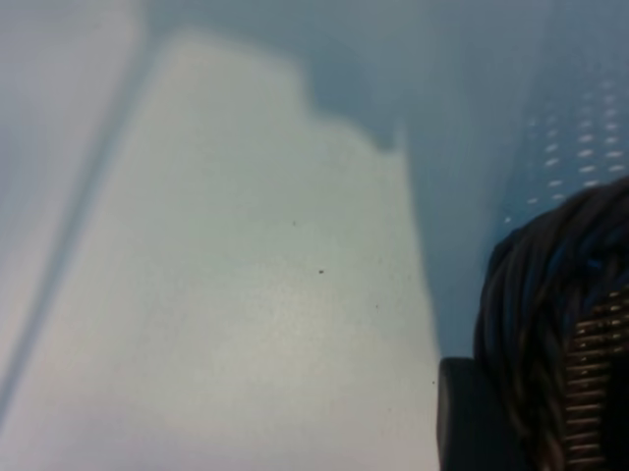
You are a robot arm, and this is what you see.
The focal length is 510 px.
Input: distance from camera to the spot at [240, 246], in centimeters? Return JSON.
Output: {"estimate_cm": 16.5}
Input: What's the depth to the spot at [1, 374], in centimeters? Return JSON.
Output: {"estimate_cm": 18.3}
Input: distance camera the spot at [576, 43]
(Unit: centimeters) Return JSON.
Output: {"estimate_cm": 14.8}
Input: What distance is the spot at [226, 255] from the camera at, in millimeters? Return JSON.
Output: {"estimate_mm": 166}
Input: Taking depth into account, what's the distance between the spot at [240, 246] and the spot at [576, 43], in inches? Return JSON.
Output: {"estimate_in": 4.6}
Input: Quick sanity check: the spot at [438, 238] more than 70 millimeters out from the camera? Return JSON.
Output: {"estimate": true}
